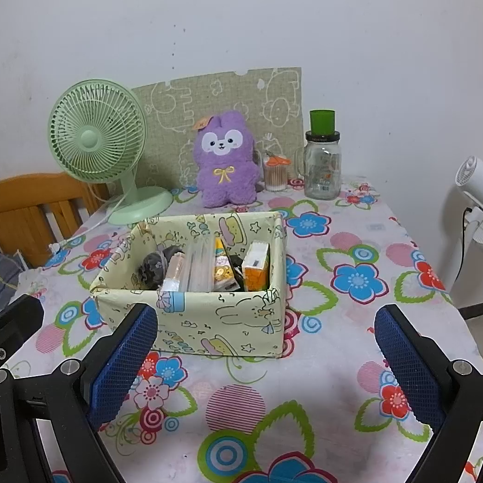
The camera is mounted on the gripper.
**The purple plush toy: how wide in cm? Tell me briefly.**
13 cm

**Depth to the purple plush toy, please. Answer in cm. Tell me briefly.**
Somewhere near 59 cm.

**The pale green fabric storage box is how far from the camera in cm? Tell me briefly.**
Estimated at 25 cm.

